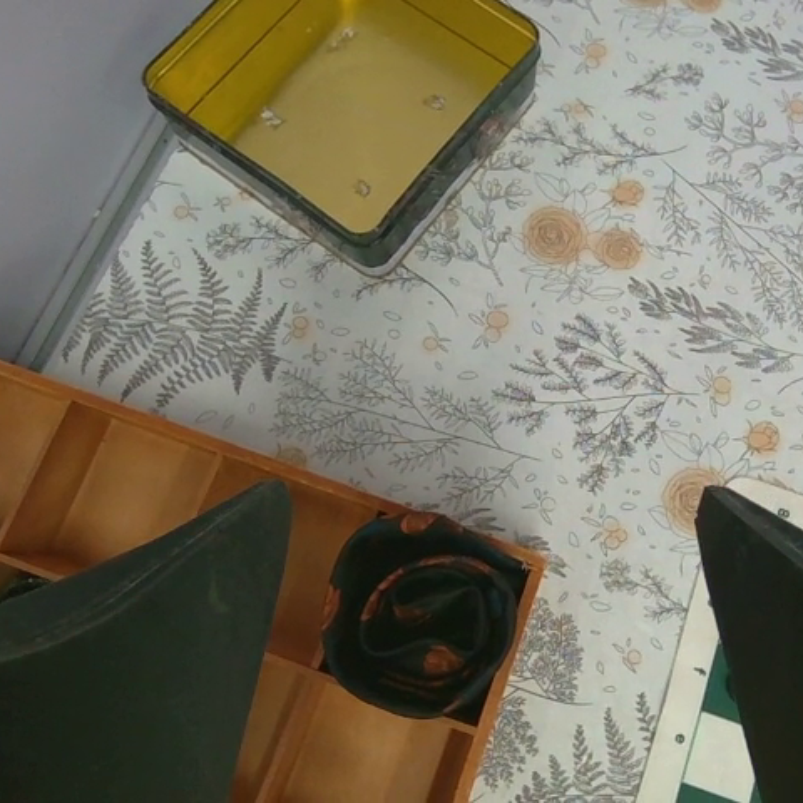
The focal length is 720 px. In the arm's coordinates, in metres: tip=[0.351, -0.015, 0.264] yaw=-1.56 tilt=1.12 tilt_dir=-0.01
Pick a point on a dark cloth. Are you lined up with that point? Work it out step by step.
Dark cloth: at (427, 586)
Spot straight below the gripper: (486, 552)
Offset right in the picture ≈ -0.028 m
Offset up in the picture ≈ -0.016 m
Picture right, in the arm's axes = (cos(yaw), sin(yaw)) = (cos(-1.56), sin(-1.56)) = (0.011, -1.000)
Picture up, in the arm's axes = (-sin(yaw), cos(yaw)) = (1.000, 0.011)
Move = offset right × picture right + offset up × picture up = -0.028 × (0.011, -1.000) + (-0.016) × (1.000, 0.011) = (-0.016, 0.028) m
Goal = tip + move = (0.351, -0.015) + (-0.016, 0.028) = (0.335, 0.013) m
Length of the move = √((-0.016)² + 0.028²) = 0.032 m
Lined up (within 0.02 m)? 0.032 ≥ 0.02, so no
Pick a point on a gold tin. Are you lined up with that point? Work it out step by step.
Gold tin: at (343, 99)
Spot straight below the gripper: (486, 552)
Offset right in the picture ≈ -0.095 m
Offset up in the picture ≈ 0.289 m
Picture right, in the arm's axes = (cos(yaw), sin(yaw)) = (cos(-1.56), sin(-1.56)) = (0.011, -1.000)
Picture up, in the arm's axes = (-sin(yaw), cos(yaw)) = (1.000, 0.011)
Move = offset right × picture right + offset up × picture up = -0.095 × (0.011, -1.000) + 0.289 × (1.000, 0.011) = (0.288, 0.098) m
Goal = tip + move = (0.351, -0.015) + (0.288, 0.098) = (0.639, 0.083) m
Length of the move = √(0.288² + 0.098²) = 0.304 m
Lined up (within 0.02 m)? 0.304 ≥ 0.02, so no
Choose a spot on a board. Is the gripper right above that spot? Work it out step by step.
Board: at (698, 762)
Spot straight below the gripper: (486, 552)
Offset right in the picture ≈ 0.113 m
Offset up in the picture ≈ -0.105 m
Picture right, in the arm's axes = (cos(yaw), sin(yaw)) = (cos(-1.56), sin(-1.56)) = (0.011, -1.000)
Picture up, in the arm's axes = (-sin(yaw), cos(yaw)) = (1.000, 0.011)
Move = offset right × picture right + offset up × picture up = 0.113 × (0.011, -1.000) + (-0.105) × (1.000, 0.011) = (-0.104, -0.114) m
Goal = tip + move = (0.351, -0.015) + (-0.104, -0.114) = (0.247, -0.129) m
Length of the move = √((-0.104)² + (-0.114)²) = 0.154 m
Lined up (within 0.02 m)? 0.154 ≥ 0.02, so no
